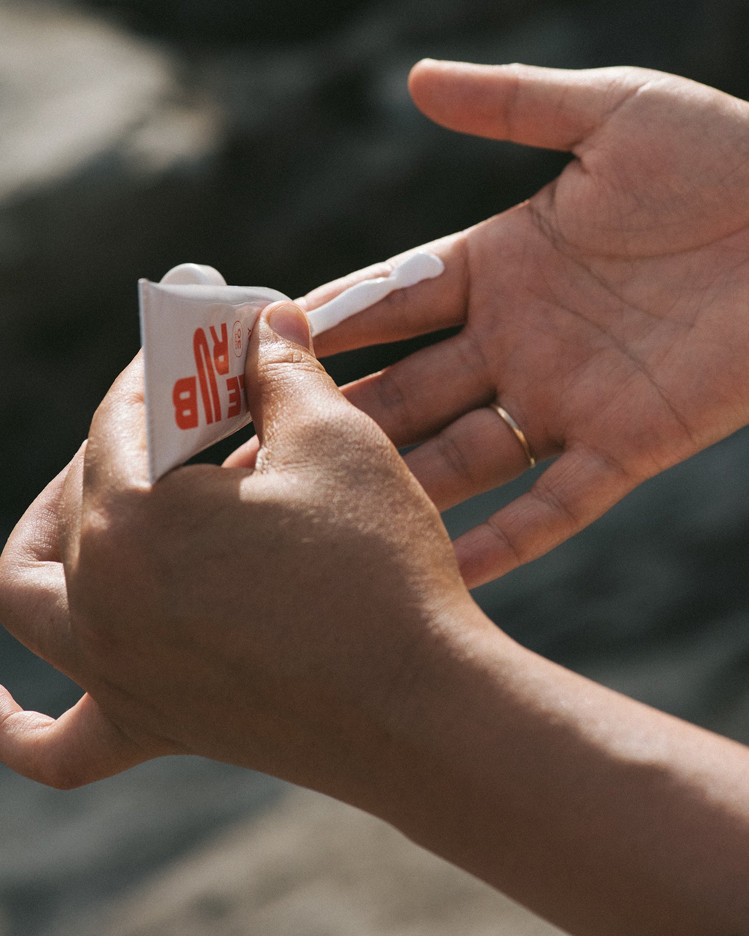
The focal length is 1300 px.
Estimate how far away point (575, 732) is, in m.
0.240
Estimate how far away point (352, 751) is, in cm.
24.5
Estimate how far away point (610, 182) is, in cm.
34.2
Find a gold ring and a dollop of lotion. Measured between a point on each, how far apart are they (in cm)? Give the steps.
Gold ring: pixel (516, 431), depth ≈ 34.1 cm
Dollop of lotion: pixel (374, 290), depth ≈ 34.1 cm
Offset across the image ≈ 5.2 cm
Depth offset = 34.1 - 34.1 = 0.0 cm
Distance = √(offset across the image² + depth offset²) = √(5.2² + 0.0²) = 5.2 cm
